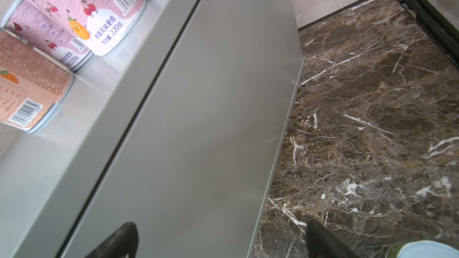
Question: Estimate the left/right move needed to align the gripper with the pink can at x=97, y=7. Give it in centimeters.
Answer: 9.7 centimeters left

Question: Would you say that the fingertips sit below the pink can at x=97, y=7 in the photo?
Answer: yes

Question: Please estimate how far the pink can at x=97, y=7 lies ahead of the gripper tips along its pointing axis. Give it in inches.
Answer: about 4.2 inches

